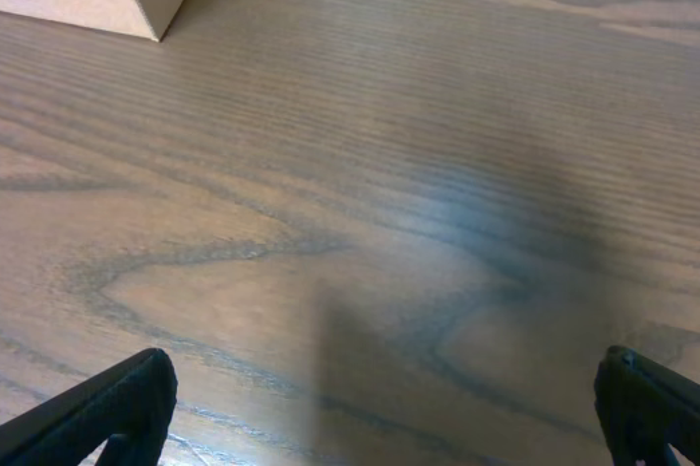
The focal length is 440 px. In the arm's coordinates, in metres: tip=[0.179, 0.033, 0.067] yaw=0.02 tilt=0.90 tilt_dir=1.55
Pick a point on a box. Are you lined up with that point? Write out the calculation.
Box: at (118, 8)
Spot straight below the gripper: (371, 407)
Gap right in the image ≈ -0.133 m
Gap up in the image ≈ 0.186 m
Image right, in the arm's axes = (cos(yaw), sin(yaw)) = (cos(0.02), sin(0.02)) = (1.000, 0.020)
Image up, in the arm's axes = (-sin(yaw), cos(yaw)) = (-0.020, 1.000)
Move = gap right * image right + gap up * image up = -0.133 * (1.000, 0.020) + 0.186 * (-0.020, 1.000) = (-0.137, 0.183) m
Target = tip + move = (0.179, 0.033) + (-0.137, 0.183) = (0.042, 0.216) m
Length of the move = sqrt((-0.137)^2 + 0.183^2) = 0.229 m
Lined up (within 0.02 m)? 0.229 >= 0.02, so no
